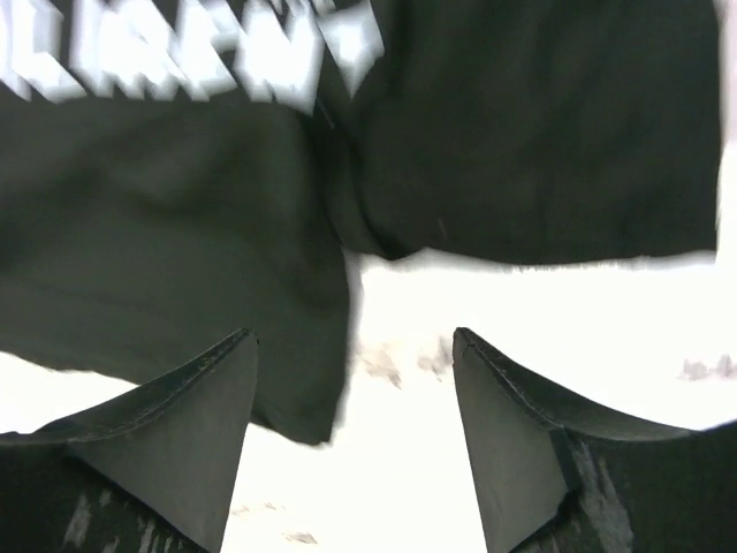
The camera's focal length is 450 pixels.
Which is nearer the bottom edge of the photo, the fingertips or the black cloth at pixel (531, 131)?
the fingertips

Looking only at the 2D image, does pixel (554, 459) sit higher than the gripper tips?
no

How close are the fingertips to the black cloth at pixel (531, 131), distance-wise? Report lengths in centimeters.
approx. 11.8cm

